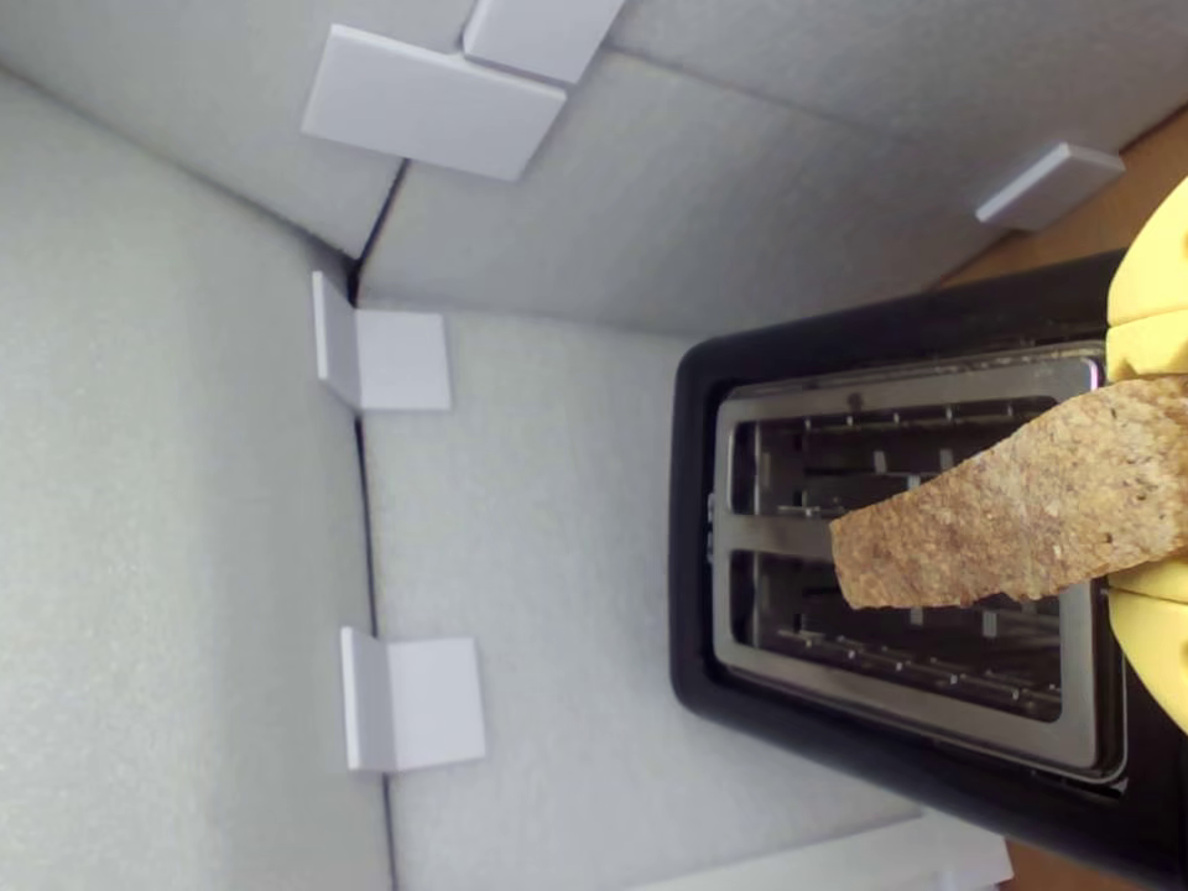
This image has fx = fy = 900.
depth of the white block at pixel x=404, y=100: 46.3cm
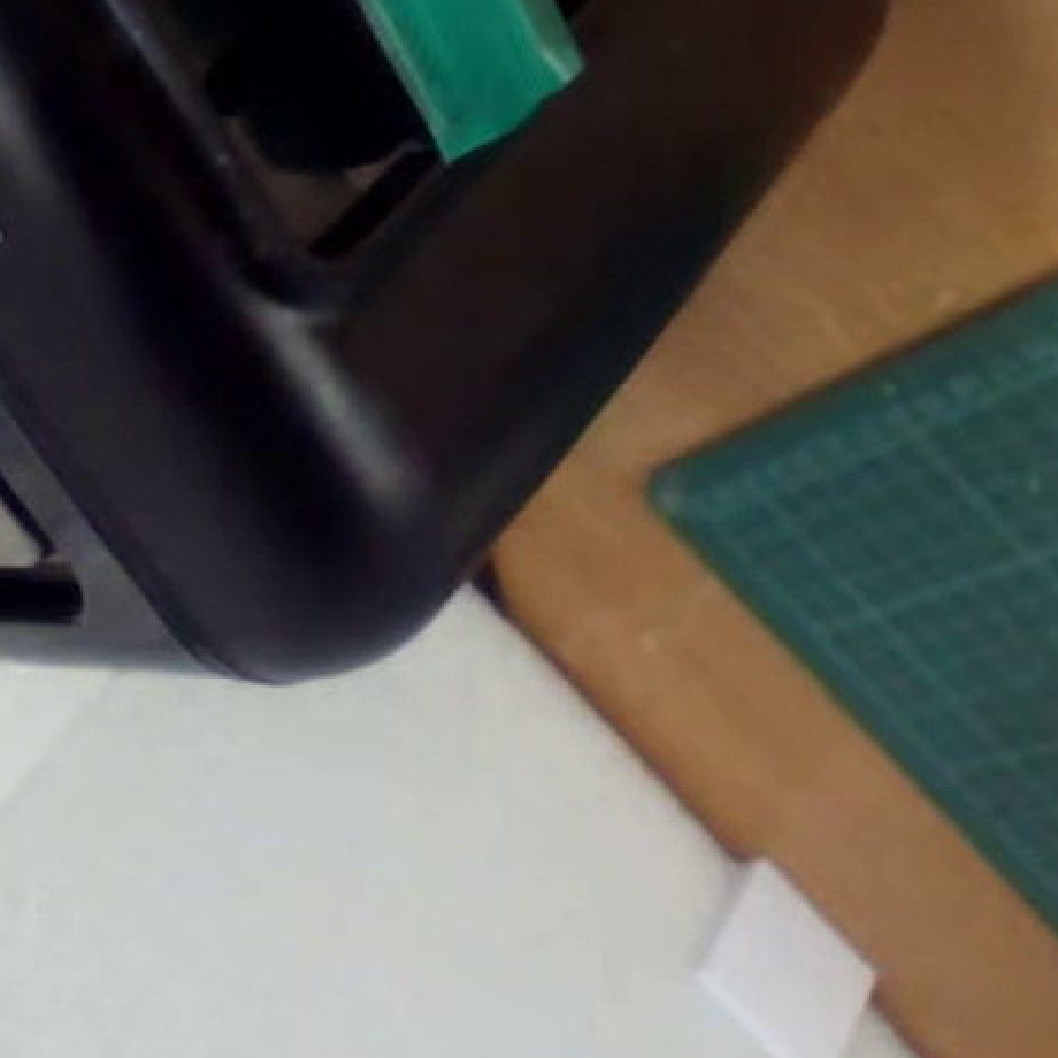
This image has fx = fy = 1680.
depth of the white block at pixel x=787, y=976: 74.0cm
